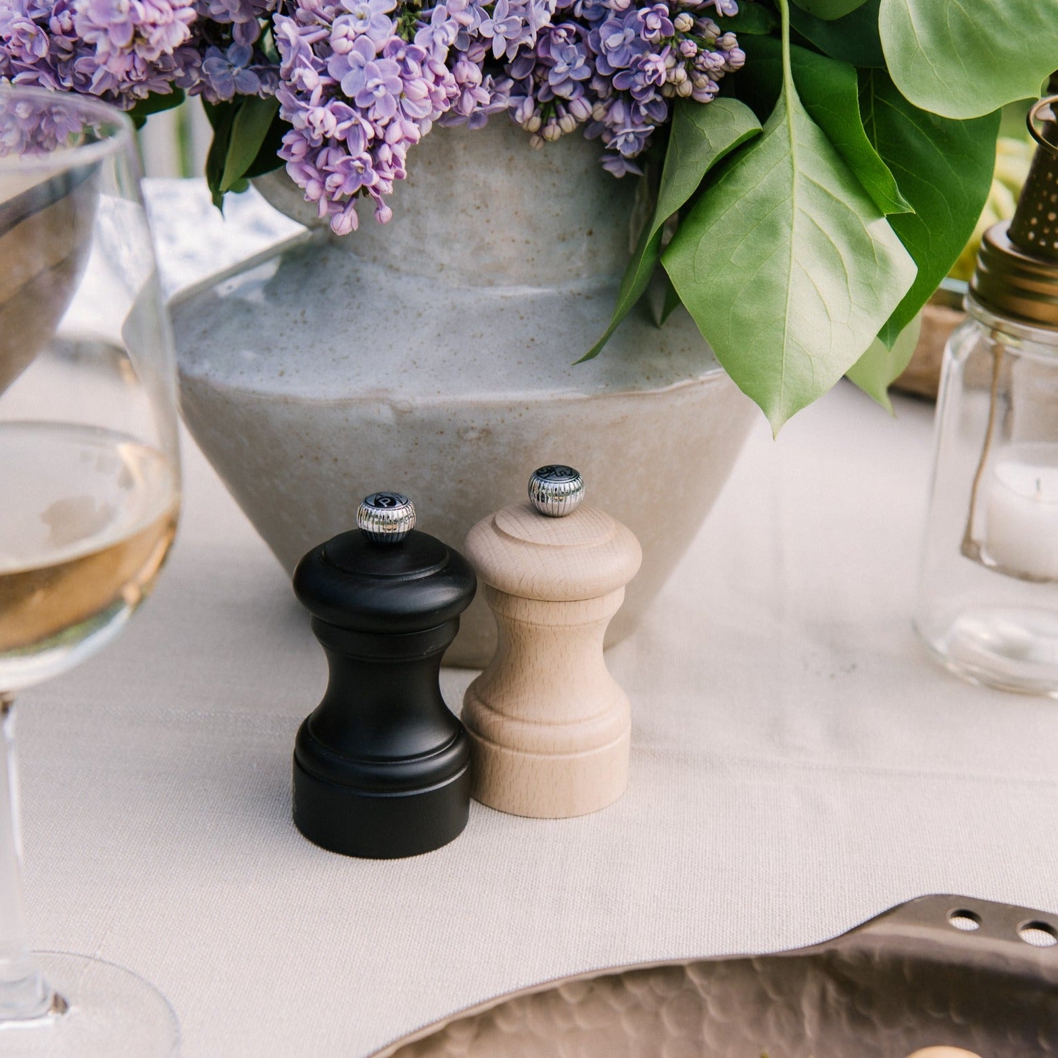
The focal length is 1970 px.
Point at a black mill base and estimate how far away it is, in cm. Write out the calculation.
Location: (379, 814)
Opposite edges: (294, 812), (468, 816)
Size in pixels = √((468 − 294)² + (816 − 812)²) = 174 px
Real size ≈ 4.9 cm
Depth = focal length × real size / size in pixels = 1970 × 4.9 / 174 = 55.5 cm
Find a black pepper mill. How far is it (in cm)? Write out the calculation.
Location: (383, 689)
Opposite edges: (380, 857), (387, 492)
Size in pixels = √((387 − 380)² + (857 − 492)²) = 365 px
Real size ≈ 10.2 cm
Depth = focal length × real size / size in pixels = 1970 × 10.2 / 365 = 55.1 cm
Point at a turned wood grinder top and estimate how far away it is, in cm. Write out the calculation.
Location: (554, 544)
Opposite edges: (466, 537), (640, 550)
Size in pixels = √((640 − 466)² + (550 − 537)²) = 174 px
Real size ≈ 5.0 cm
Depth = focal length × real size / size in pixels = 1970 × 5.0 / 174 = 56.6 cm
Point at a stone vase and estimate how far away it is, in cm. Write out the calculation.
Location: (457, 363)
Opposite edges: (178, 346), (732, 384)
Size in pixels = √((732 − 178)² + (384 − 346)²) = 555 px
Real size ≈ 17.0 cm
Depth = focal length × real size / size in pixels = 1970 × 17.0 / 555 = 60.3 cm
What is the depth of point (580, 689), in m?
0.576
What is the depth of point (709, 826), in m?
0.570
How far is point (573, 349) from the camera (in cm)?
59.1
